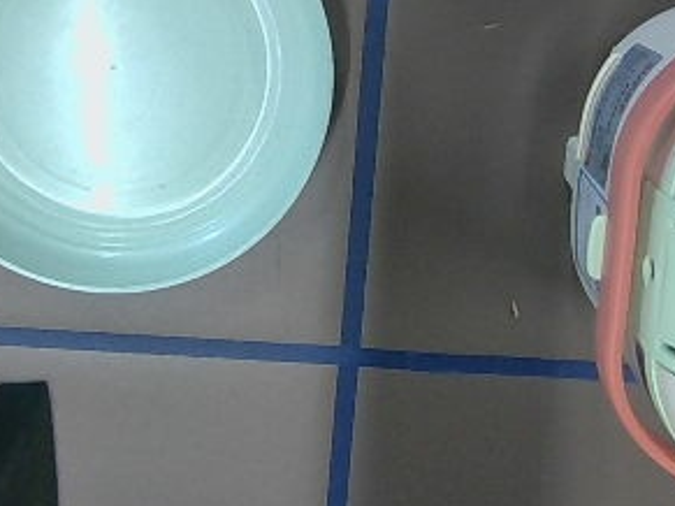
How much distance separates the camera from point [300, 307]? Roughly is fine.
52 cm

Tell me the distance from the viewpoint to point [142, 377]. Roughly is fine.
52 cm

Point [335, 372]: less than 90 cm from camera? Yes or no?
Yes

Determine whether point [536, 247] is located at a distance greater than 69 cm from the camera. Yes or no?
No

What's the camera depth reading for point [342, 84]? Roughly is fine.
49 cm

